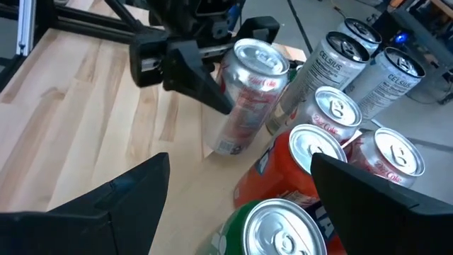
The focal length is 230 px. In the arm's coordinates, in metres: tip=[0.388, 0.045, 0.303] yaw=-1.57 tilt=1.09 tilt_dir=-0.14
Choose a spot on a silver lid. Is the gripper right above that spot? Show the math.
Silver lid: at (282, 232)
Going straight down, the gripper lands at: (193, 246)
Offset right in the image ≈ 0.035 m
Offset up in the image ≈ -0.017 m (as if seen from straight overhead; perspective puts the point's pixel above the landing spot)
Image right, in the arm's axes = (cos(yaw), sin(yaw)) = (cos(-1.57), sin(-1.57)) = (0.001, -1.000)
Image up, in the arm's axes = (-sin(yaw), cos(yaw)) = (1.000, 0.001)
Move = offset right * image right + offset up * image up = 0.035 * (0.001, -1.000) + (-0.017) * (1.000, 0.001) = (-0.017, -0.035) m
Target = tip + move = (0.388, 0.045) + (-0.017, -0.035) = (0.371, 0.010) m
Length of the move = sqrt((-0.017)^2 + (-0.035)^2) = 0.039 m
Lined up (within 0.02 m)? 0.039 >= 0.02, so no
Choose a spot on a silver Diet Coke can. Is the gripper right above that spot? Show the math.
Silver Diet Coke can: at (381, 152)
Going straight down, the gripper lands at: (193, 246)
Offset right in the image ≈ 0.151 m
Offset up in the image ≈ 0.063 m
Image right, in the arm's axes = (cos(yaw), sin(yaw)) = (cos(-1.57), sin(-1.57)) = (0.001, -1.000)
Image up, in the arm's axes = (-sin(yaw), cos(yaw)) = (1.000, 0.001)
Move = offset right * image right + offset up * image up = 0.151 * (0.001, -1.000) + 0.063 * (1.000, 0.001) = (0.063, -0.151) m
Target = tip + move = (0.388, 0.045) + (0.063, -0.151) = (0.451, -0.106) m
Length of the move = sqrt(0.063^2 + (-0.151)^2) = 0.164 m
Lined up (within 0.02 m)? 0.164 >= 0.02, so no
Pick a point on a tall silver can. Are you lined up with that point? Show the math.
Tall silver can: at (392, 74)
Going straight down, the gripper lands at: (193, 246)
Offset right in the image ≈ 0.194 m
Offset up in the image ≈ 0.160 m
Image right, in the arm's axes = (cos(yaw), sin(yaw)) = (cos(-1.57), sin(-1.57)) = (0.001, -1.000)
Image up, in the arm's axes = (-sin(yaw), cos(yaw)) = (1.000, 0.001)
Move = offset right * image right + offset up * image up = 0.194 * (0.001, -1.000) + 0.160 * (1.000, 0.001) = (0.160, -0.194) m
Target = tip + move = (0.388, 0.045) + (0.160, -0.194) = (0.548, -0.149) m
Length of the move = sqrt(0.160^2 + (-0.194)^2) = 0.251 m
Lined up (within 0.02 m)? 0.251 >= 0.02, so no
